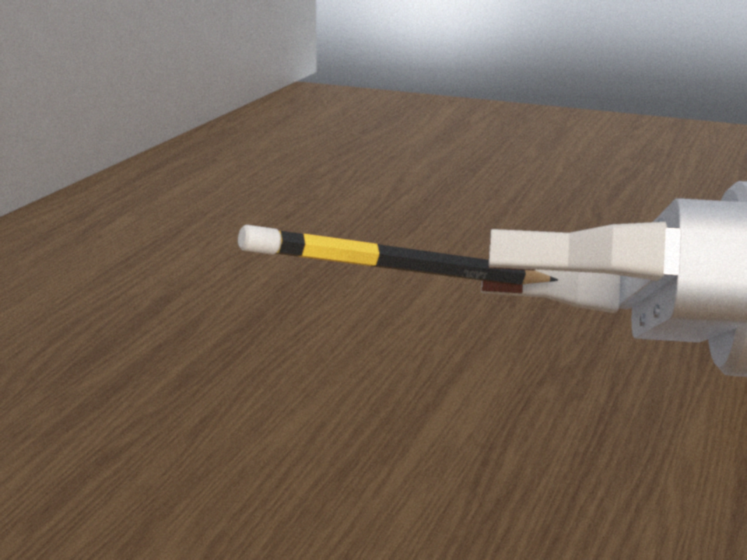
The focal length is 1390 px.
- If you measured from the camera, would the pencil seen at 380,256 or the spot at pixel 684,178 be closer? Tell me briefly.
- The pencil seen at 380,256 is in front.
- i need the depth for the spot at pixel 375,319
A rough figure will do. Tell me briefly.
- Estimated at 3.1 m.
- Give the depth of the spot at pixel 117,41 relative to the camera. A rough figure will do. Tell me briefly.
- Somewhere near 4.1 m.
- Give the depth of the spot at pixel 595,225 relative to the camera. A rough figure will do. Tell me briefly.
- Estimated at 3.7 m.
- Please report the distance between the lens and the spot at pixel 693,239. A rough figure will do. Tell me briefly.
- It's about 0.5 m away.
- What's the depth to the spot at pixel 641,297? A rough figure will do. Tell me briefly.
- The spot at pixel 641,297 sits about 0.5 m away.
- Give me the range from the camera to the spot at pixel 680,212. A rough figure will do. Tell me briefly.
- About 0.5 m from the camera.
